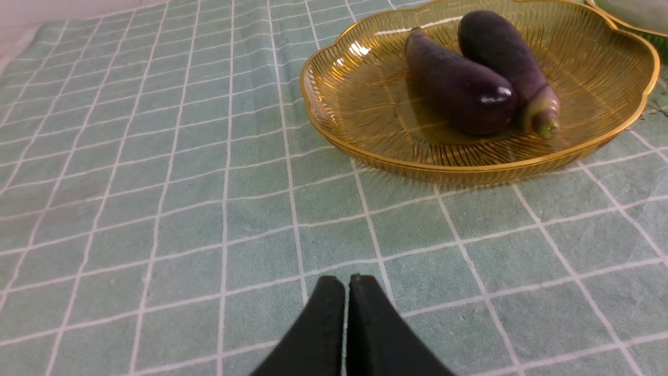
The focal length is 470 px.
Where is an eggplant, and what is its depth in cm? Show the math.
Position in the image: (469, 94)
Edges: (438, 113), (469, 60)
Apparent size = √((469 - 438)² + (113 - 60)²) = 61 px
Actual size ≈ 4.3 cm
Distance from the camera = focal length · actual size / apparent size = 470 · 4.3 / 61 = 33.1 cm
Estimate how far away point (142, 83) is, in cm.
49.8
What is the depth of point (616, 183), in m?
0.294
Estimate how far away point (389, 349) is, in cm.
8.1
